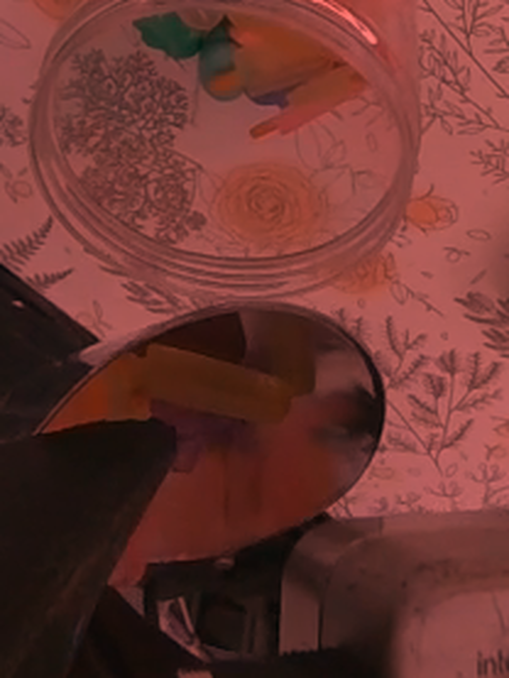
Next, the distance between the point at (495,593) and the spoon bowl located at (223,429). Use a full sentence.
The distance of the point at (495,593) from the spoon bowl located at (223,429) is about 3.6 inches.
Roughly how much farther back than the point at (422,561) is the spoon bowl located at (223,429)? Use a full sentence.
Behind the point at (422,561), at a greater camera distance, sits the spoon bowl located at (223,429), by 3.4 inches.
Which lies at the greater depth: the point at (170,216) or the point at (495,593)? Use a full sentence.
Comparing the point at (495,593) and the point at (170,216), the more distant object is the point at (170,216).
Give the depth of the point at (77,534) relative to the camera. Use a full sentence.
From where the picture was taken, the point at (77,534) is about 4.3 inches away.
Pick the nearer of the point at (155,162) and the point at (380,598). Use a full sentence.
Of the point at (155,162) and the point at (380,598), nearest the camera position is the point at (380,598).
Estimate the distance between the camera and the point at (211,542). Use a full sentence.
The point at (211,542) is at a depth of 7.5 inches.
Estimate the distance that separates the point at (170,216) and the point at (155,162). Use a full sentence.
Between the point at (170,216) and the point at (155,162), the distance is 1.0 inches.
